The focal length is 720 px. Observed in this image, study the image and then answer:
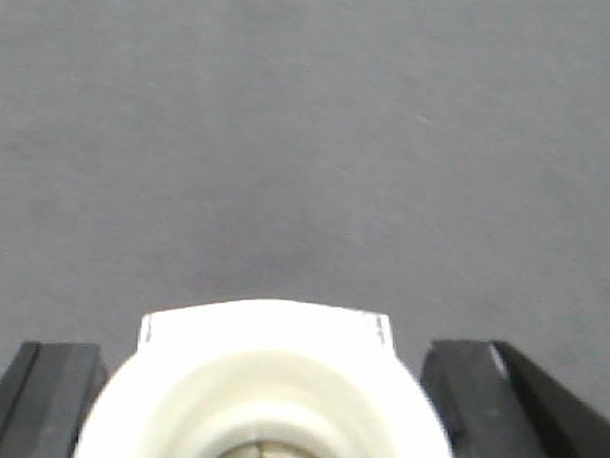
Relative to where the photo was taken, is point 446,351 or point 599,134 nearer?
point 446,351

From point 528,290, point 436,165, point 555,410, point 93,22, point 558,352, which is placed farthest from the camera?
point 93,22

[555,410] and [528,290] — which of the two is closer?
[555,410]

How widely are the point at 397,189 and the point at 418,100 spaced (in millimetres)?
98

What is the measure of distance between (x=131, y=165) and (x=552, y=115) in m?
0.340

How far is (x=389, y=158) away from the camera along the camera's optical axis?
558 mm

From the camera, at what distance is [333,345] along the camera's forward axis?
98 mm

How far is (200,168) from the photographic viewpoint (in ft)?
1.734

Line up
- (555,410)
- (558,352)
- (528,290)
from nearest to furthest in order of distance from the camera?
(555,410), (558,352), (528,290)

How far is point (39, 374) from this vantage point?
0.096m

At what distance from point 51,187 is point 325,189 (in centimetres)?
20.0

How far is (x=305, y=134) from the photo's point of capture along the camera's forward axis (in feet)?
1.864

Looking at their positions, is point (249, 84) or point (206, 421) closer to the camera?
point (206, 421)

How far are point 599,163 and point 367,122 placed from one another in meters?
0.176

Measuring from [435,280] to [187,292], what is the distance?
0.164 meters

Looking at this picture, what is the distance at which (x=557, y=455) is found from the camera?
0.088 meters

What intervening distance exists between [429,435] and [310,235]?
0.422 meters

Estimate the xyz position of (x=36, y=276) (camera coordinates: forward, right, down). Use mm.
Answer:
(468, -177, 31)

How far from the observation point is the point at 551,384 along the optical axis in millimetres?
99

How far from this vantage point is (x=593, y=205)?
0.530m

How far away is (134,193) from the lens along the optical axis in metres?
0.515

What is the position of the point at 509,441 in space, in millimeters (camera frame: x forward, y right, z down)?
(90, 25, 26)

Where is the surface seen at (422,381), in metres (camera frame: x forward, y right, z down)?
(0.105, 0.017, 0.022)
